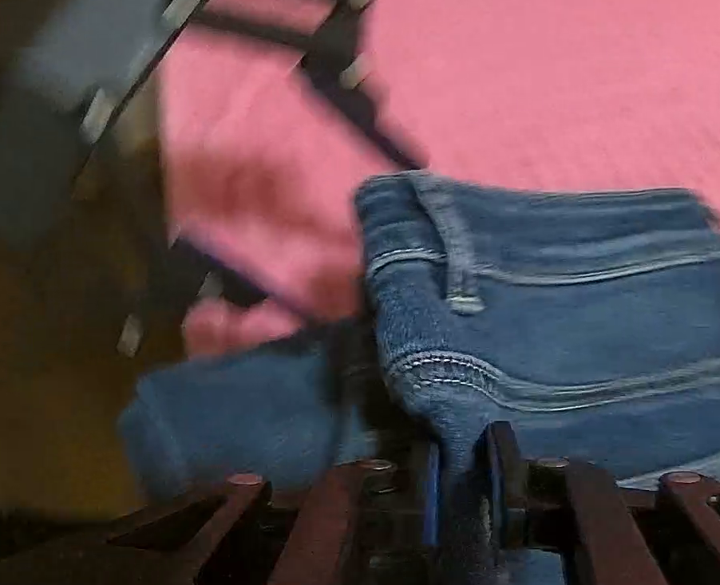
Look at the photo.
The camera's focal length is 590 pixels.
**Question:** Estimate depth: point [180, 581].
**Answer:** Approx. 6.4 centimetres

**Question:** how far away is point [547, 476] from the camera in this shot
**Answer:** Approx. 9.2 centimetres

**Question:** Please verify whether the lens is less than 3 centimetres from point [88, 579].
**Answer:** No

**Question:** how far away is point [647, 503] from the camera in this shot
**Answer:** Approx. 8.0 centimetres

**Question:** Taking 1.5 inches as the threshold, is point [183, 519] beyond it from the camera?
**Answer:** Yes

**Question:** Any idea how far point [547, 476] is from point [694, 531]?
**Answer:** Approx. 2.9 centimetres

